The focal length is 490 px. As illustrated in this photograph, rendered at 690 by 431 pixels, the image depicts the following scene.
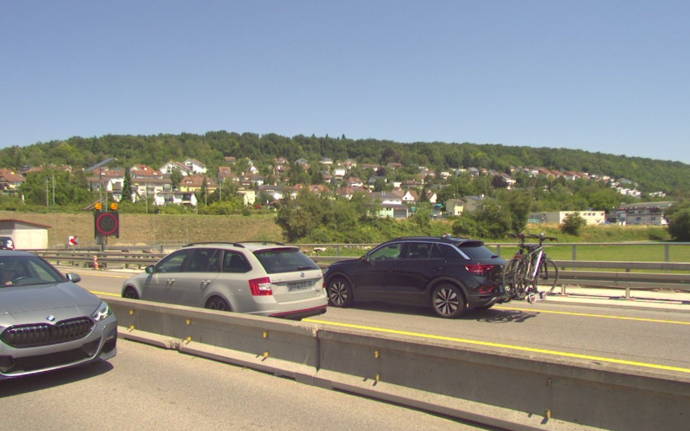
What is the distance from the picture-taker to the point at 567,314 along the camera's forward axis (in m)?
9.62

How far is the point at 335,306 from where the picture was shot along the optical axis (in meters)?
7.20

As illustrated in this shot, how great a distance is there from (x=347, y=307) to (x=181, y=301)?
2.84 metres

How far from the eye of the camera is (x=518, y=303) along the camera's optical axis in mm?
8485

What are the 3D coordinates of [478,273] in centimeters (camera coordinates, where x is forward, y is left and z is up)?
(879, -237, -101)

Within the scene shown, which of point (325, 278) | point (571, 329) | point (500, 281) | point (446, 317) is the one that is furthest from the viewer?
point (446, 317)

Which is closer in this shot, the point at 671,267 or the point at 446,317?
the point at 446,317

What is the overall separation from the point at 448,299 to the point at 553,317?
6.55ft

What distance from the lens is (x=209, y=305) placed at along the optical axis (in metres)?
7.43

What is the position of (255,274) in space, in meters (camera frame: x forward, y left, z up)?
(6.99, 1.30, -0.84)

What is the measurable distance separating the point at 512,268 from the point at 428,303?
66.3 inches

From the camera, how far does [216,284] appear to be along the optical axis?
24.1ft

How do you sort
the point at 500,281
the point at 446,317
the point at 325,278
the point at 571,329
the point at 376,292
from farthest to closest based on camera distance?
the point at 376,292
the point at 446,317
the point at 500,281
the point at 571,329
the point at 325,278

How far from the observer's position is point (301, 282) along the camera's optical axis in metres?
6.84

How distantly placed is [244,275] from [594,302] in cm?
789

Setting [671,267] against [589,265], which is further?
[671,267]

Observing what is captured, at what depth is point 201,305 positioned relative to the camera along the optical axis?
758 centimetres

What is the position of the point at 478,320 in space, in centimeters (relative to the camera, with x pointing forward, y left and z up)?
(871, -237, -183)

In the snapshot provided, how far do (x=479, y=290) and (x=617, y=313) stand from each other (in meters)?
3.29

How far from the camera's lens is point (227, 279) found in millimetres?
7264

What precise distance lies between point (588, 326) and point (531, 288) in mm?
1039

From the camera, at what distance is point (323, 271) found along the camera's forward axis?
720 centimetres

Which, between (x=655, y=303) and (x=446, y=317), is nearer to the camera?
(x=446, y=317)
